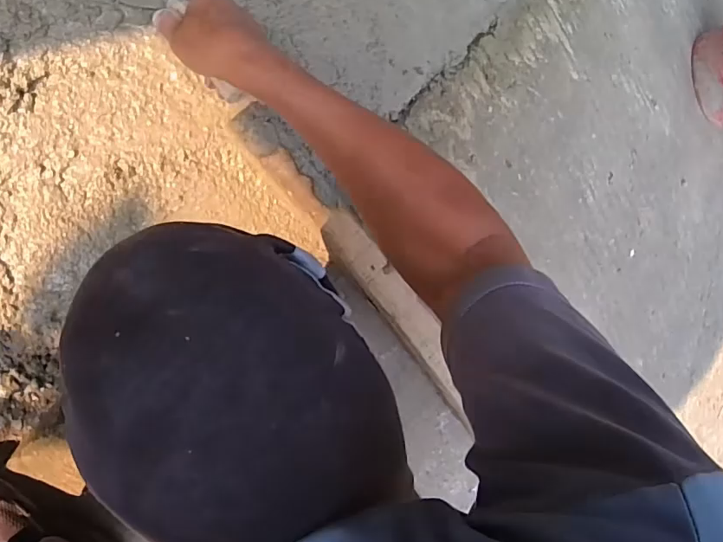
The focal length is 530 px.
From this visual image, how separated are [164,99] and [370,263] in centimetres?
28.5

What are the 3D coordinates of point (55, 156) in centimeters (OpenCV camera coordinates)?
(-32.0, -12.0, 48.5)

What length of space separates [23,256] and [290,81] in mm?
348

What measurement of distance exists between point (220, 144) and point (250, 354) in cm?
41.3

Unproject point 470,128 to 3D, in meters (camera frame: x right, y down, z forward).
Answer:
(0.149, -0.178, 0.668)

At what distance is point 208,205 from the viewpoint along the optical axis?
55.8 cm

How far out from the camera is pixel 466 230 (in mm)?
381

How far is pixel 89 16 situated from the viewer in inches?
18.22

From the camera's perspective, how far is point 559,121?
72.7cm

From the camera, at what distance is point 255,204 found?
22.77 inches

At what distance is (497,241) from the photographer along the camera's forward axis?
389 mm

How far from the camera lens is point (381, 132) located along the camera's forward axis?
0.406 m

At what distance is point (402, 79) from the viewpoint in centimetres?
62.7

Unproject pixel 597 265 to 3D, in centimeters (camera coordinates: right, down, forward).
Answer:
(38.9, 0.1, 80.6)

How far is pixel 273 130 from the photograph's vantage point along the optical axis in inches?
20.16
